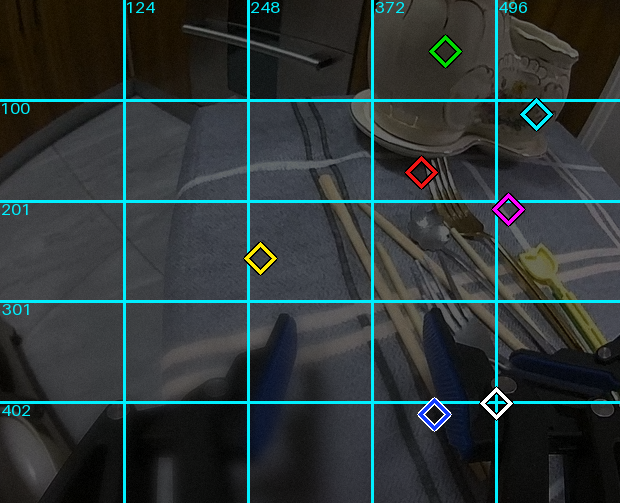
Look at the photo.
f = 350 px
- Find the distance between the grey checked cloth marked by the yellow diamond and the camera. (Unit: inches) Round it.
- It's 7 in away.
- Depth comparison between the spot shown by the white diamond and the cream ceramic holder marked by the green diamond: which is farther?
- The cream ceramic holder marked by the green diamond is further.
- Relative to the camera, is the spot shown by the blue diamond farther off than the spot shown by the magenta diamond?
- nope
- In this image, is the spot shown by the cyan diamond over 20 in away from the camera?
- nope
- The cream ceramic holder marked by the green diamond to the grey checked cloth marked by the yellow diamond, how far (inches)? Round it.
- The distance is about 6 in.
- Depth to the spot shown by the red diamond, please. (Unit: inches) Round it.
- Around 10 in.
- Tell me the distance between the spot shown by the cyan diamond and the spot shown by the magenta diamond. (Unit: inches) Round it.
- roughly 3 in
